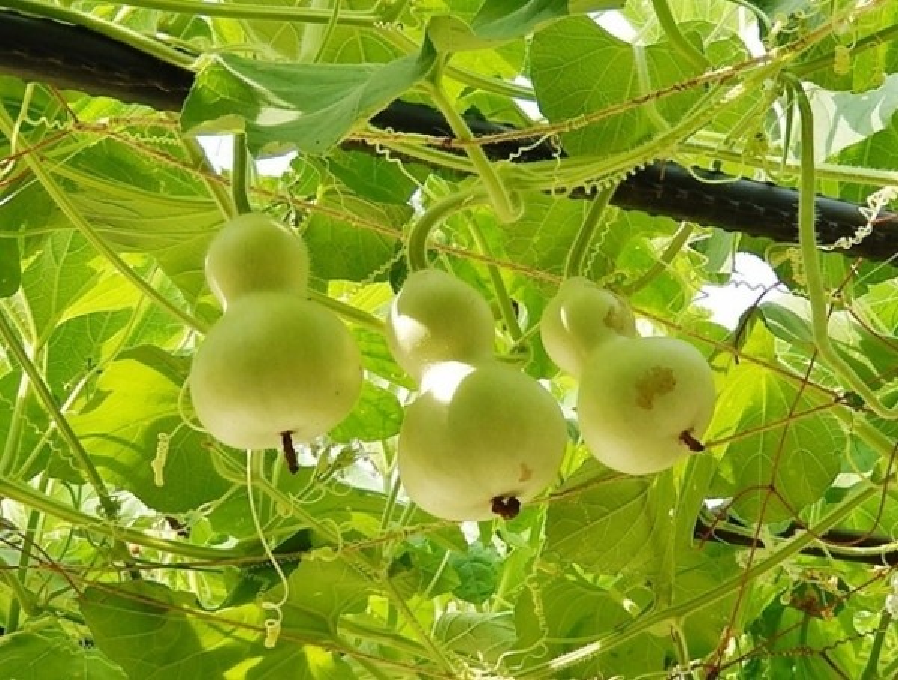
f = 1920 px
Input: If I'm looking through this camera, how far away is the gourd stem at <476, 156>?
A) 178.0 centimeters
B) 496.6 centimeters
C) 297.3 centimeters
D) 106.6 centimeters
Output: D)
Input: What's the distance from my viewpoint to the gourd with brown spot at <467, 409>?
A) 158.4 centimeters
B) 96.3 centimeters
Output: B)
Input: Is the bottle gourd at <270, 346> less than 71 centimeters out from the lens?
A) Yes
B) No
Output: B)
